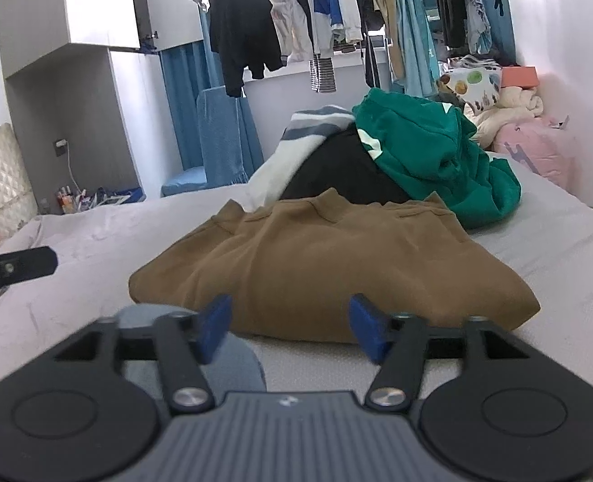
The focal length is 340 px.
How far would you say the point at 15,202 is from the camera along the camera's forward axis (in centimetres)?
123.8

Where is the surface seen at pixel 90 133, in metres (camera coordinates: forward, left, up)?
(1.664, 1.222, 0.632)

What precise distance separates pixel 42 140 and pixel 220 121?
1.12 meters

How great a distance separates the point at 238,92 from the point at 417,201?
4.712 feet

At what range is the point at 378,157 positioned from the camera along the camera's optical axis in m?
0.67

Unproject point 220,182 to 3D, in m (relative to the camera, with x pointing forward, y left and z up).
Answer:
(2.051, 0.474, 0.366)

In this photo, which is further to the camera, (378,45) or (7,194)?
(378,45)

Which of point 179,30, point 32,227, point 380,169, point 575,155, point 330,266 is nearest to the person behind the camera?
point 330,266

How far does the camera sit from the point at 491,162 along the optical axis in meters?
0.72

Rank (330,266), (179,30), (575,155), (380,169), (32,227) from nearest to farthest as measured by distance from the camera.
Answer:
(330,266) < (380,169) < (32,227) < (575,155) < (179,30)

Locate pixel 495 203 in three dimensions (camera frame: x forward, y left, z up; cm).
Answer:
(65.5, -44.3, 8.0)

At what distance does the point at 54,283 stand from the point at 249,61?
1.43 meters

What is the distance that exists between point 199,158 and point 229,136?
666 mm

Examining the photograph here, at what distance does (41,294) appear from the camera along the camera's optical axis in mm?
737

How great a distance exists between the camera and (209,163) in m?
1.97

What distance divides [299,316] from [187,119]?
8.051 ft

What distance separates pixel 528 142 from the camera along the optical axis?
140.3cm

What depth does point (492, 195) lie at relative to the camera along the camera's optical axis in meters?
0.67

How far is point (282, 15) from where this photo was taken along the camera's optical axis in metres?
1.66

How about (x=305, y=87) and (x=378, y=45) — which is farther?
(x=305, y=87)

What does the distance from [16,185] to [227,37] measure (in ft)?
4.37

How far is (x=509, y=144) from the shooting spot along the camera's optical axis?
1.50 m

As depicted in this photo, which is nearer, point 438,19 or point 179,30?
point 438,19
